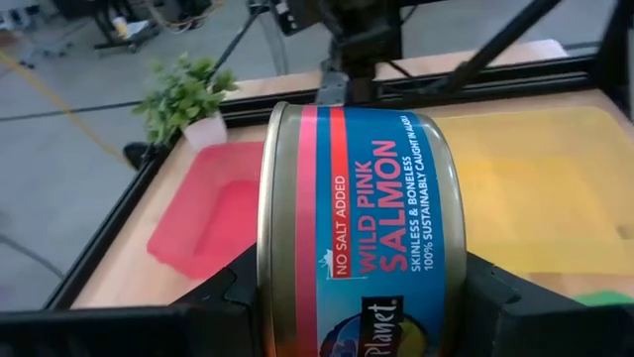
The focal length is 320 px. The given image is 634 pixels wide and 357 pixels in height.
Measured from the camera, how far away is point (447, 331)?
7.0cm

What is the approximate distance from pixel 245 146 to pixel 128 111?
9.561 feet

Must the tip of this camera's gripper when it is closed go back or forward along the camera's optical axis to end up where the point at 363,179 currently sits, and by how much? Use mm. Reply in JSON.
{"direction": "back", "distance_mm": 39}

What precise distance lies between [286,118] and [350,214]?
0.103 ft

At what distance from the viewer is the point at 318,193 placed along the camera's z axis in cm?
6.9

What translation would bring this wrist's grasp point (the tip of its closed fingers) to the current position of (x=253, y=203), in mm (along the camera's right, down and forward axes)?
(-107, 13, 359)

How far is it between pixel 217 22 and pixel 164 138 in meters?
4.096

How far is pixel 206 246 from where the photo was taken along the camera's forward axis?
16.87 inches

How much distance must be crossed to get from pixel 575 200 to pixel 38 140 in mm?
3711

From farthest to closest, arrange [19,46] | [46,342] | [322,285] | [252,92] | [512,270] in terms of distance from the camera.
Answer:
[19,46], [252,92], [512,270], [322,285], [46,342]

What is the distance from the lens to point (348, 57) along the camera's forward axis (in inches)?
19.38

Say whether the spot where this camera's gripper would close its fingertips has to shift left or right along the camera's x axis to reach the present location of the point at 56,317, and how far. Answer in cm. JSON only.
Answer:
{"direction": "left", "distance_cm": 3.9}

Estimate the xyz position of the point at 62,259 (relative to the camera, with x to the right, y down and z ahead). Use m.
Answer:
(-1.400, 0.422, 1.730)

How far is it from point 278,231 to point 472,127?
0.386 meters

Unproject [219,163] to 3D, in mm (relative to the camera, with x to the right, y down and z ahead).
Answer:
(-154, -29, 493)

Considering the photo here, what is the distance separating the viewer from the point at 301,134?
7.9 cm

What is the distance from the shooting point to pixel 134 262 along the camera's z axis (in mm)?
434

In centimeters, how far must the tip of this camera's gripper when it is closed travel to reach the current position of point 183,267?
32.0

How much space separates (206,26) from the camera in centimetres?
390.9

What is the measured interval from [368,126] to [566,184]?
0.402 m

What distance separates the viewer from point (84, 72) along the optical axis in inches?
147.96

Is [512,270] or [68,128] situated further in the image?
[68,128]

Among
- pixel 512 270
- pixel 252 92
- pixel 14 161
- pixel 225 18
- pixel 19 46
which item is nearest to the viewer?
pixel 512 270

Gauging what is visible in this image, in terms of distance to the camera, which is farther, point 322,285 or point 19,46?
point 19,46

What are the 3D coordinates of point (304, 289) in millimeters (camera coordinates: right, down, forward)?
(-3, 22, 66)

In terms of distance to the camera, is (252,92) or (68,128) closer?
(252,92)

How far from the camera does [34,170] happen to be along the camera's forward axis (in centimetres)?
245.5
